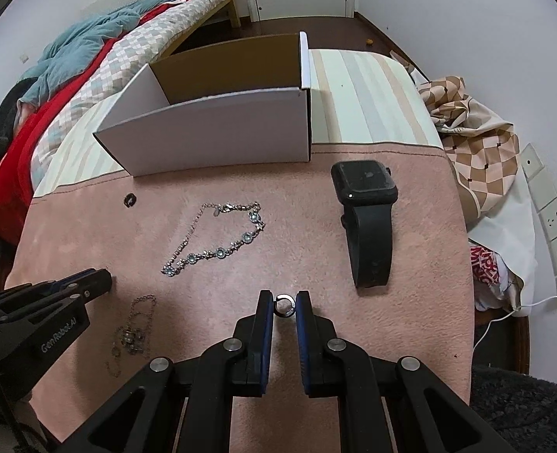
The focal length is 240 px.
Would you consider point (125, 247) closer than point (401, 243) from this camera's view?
No

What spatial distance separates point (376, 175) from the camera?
0.394 ft

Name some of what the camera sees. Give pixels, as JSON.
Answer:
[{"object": "blue-stone bracelet", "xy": [216, 241]}, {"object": "small silver ring", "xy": [284, 306]}]

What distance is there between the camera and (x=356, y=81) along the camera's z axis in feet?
0.758

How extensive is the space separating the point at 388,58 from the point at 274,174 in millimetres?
253

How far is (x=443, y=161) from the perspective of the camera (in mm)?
173

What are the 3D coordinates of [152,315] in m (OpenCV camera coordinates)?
(-0.091, 0.062, 0.146)

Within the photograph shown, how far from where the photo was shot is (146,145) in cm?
16.8

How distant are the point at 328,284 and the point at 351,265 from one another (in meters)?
0.019

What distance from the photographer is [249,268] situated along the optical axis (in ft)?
0.505

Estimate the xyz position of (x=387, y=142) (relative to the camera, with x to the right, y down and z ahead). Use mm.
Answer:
(96, -76, 187)

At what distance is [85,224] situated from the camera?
193 mm

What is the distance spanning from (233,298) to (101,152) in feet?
0.884

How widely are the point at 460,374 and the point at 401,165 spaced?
168mm

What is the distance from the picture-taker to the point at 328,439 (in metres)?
0.099

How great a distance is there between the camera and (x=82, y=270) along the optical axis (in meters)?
0.170

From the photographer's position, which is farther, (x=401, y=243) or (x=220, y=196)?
(x=220, y=196)

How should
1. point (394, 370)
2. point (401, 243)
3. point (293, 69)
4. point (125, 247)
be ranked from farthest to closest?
point (293, 69) → point (125, 247) → point (401, 243) → point (394, 370)
